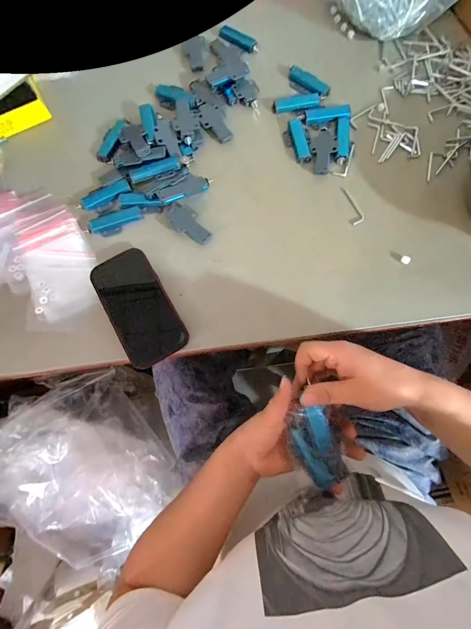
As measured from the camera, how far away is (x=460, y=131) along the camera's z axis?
0.457 m

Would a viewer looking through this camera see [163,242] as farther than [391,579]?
Yes

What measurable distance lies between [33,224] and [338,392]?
48.6 cm

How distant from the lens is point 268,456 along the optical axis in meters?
0.323

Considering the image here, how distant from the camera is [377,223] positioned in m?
0.427

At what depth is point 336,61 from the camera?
0.511 metres

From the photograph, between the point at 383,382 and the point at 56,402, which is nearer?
the point at 383,382

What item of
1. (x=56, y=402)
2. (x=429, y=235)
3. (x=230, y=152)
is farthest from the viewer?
(x=56, y=402)

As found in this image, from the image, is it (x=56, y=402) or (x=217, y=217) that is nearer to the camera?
(x=217, y=217)

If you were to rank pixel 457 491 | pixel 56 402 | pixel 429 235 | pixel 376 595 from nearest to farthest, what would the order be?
pixel 376 595 → pixel 429 235 → pixel 457 491 → pixel 56 402

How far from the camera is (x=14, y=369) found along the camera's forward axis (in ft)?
1.427

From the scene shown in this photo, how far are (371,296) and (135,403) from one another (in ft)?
1.932

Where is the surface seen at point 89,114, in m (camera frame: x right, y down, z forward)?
(-0.258, -0.352, 0.500)

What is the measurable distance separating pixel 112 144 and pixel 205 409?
1.565 feet

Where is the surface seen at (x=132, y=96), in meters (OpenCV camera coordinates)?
(-0.181, -0.383, 0.500)

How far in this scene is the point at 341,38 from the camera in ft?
1.725

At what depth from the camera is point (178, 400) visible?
21.30 inches

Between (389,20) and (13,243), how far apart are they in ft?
2.356

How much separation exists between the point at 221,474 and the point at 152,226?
0.352m

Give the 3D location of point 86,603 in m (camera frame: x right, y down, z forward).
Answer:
(-0.270, 0.521, 0.512)

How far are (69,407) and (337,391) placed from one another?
2.131 feet

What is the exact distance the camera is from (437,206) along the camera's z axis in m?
0.425

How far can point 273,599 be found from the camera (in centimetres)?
22.2
